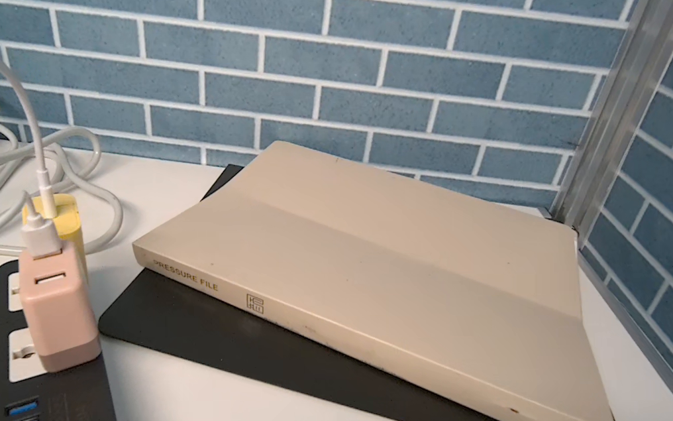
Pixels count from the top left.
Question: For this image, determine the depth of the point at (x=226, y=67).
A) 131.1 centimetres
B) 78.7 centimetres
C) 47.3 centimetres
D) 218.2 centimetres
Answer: C

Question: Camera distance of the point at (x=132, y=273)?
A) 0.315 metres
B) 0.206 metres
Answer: A

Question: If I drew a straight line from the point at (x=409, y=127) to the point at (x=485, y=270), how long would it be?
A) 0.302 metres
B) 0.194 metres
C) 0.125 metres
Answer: B

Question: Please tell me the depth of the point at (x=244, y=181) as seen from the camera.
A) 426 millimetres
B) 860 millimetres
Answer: A

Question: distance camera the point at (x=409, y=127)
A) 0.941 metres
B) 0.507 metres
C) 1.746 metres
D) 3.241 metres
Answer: B

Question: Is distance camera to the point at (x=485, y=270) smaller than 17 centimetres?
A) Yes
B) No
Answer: B

